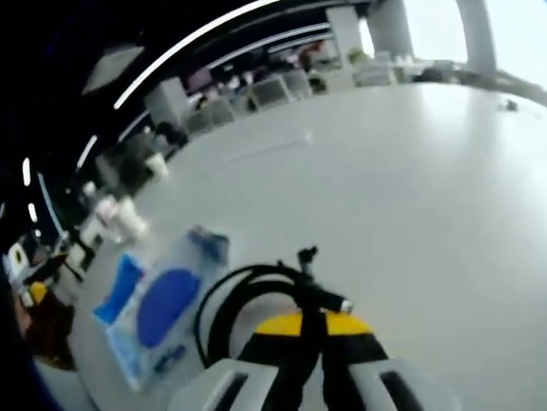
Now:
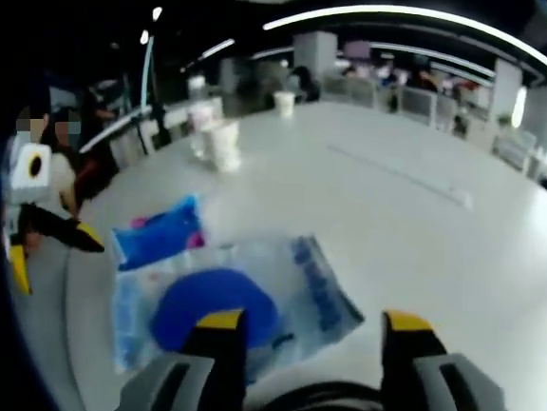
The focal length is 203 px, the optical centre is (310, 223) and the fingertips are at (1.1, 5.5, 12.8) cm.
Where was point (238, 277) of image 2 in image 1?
[168, 272]
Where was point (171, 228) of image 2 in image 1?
[125, 283]
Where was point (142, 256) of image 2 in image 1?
[116, 310]
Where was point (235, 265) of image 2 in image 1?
[165, 269]
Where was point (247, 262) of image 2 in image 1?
[170, 263]
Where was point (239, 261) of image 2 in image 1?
[165, 266]
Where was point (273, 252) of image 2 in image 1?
[180, 247]
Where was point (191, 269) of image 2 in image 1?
[144, 291]
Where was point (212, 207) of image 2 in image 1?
[142, 259]
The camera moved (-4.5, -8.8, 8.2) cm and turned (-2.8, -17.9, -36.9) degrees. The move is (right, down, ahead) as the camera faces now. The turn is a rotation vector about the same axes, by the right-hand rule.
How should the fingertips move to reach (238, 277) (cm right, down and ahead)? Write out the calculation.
Same point in image 1: (168, 272)
Lens distortion: too large to triangulate
Depth ≈ 15.5 cm
Right of the camera ≈ -5.9 cm
Down from the camera ≈ 4.4 cm
From the fingertips = (right, down, depth) - fingertips = (-5.9, 4.4, 15.5) - (1.1, 5.5, 12.8) = (-7.0, -1.1, 2.7) cm
Between the fingers? no
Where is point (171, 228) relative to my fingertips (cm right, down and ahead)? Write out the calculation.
Same point in image 1: (125, 283)
Lens distortion: too large to triangulate
Depth ≈ 18.3 cm
Right of the camera ≈ -15.1 cm
Down from the camera ≈ 0.6 cm
From the fingertips = (right, down, depth) - fingertips = (-15.1, 0.6, 18.3) - (1.1, 5.5, 12.8) = (-16.2, -4.9, 5.5) cm
Between the fingers? no
